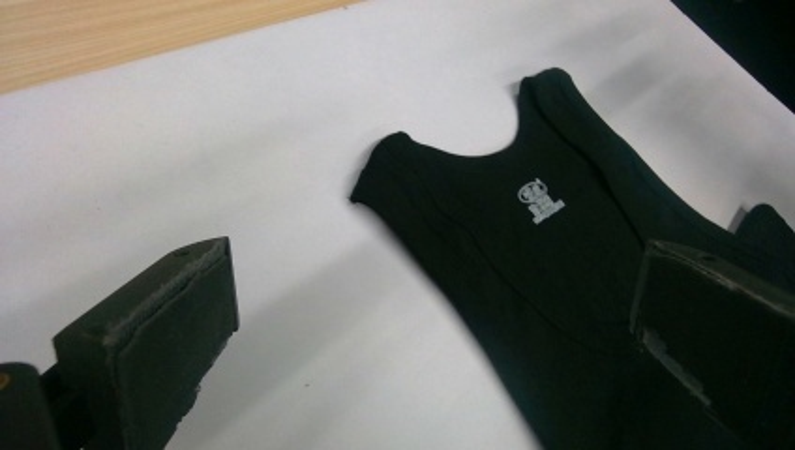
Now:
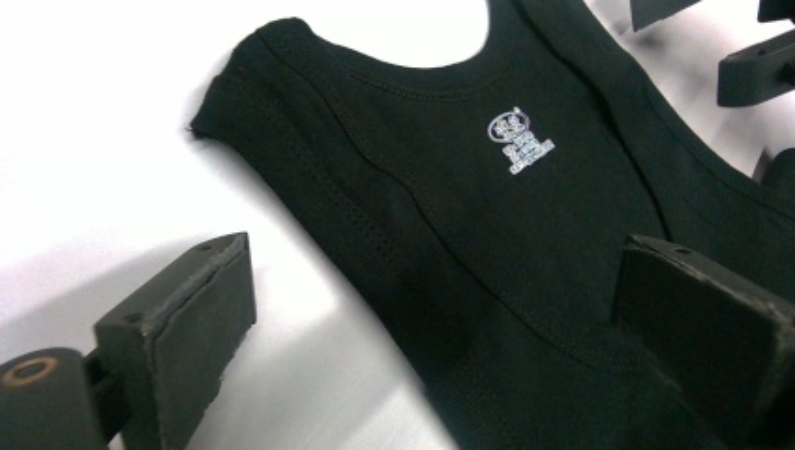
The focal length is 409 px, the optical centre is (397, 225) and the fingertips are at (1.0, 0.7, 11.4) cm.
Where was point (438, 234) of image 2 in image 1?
[489, 260]
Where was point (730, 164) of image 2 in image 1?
[704, 216]
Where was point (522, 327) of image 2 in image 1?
[543, 320]
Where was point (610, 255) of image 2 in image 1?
[605, 278]
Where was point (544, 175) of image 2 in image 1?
[557, 224]
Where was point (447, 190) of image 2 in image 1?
[493, 233]
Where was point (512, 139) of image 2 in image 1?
[535, 200]
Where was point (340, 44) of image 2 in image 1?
[428, 145]
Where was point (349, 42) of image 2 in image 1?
[432, 143]
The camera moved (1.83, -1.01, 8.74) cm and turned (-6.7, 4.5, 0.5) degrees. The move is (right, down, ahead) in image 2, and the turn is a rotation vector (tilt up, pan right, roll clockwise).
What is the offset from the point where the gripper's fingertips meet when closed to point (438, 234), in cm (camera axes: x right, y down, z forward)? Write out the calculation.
Same point in image 1: (489, 260)
Lens distortion: small
Corrected for the turn = (489, 260) rotated by (6.7, -4.5, -0.5) degrees = (456, 211)
Parallax in y = 211 - 234 = -23 px
Pixels from centre = 211 - 225 = -14 px
Depth = (focal length * move down - pixels from centre * move ahead) / parallax = (409 * (-1.01) - (-14) * 8.74) / (-23) = (-413.09 - (-122.36)) / (-23) = -290.73 / (-23) = 12.6 cm
Right of the camera = (x - centre x) * depth / focal length = (438 - 397) * 12.6 / 409 = 1.3 cm
Down from the camera = (y - centre y) * depth / focal length = (234 - 225) * 12.6 / 409 = 0.3 cm
Offset = (right, down, depth) - fingertips = (1.3, 0.3, 12.6) - (1.0, 0.7, 11.4) = (0.3, -0.4, 1.2) cm
Between the fingers? maybe
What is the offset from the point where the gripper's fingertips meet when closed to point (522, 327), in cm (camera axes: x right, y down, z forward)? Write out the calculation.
Same point in image 1: (543, 320)
Lens distortion: small
Corrected for the turn = (543, 320) rotated by (6.7, -4.5, -0.5) degrees = (506, 268)
Parallax in y = 268 - 327 = -59 px
Pixels from centre = 268 - 225 = 43 px
Depth = (focal length * move down - pixels from centre * move ahead) / parallax = (409 * (-1.01) - 43 * 8.74) / (-59) = (-413.09 - 375.82) / (-59) = -788.91 / (-59) = 13.4 cm
Right of the camera = (x - centre x) * depth / focal length = (522 - 397) * 13.4 / 409 = 4.1 cm
Down from the camera = (y - centre y) * depth / focal length = (327 - 225) * 13.4 / 409 = 3.3 cm
Offset = (right, down, depth) - fingertips = (4.1, 3.3, 13.4) - (1.0, 0.7, 11.4) = (3.1, 2.6, 2.0) cm
Between the fingers? no
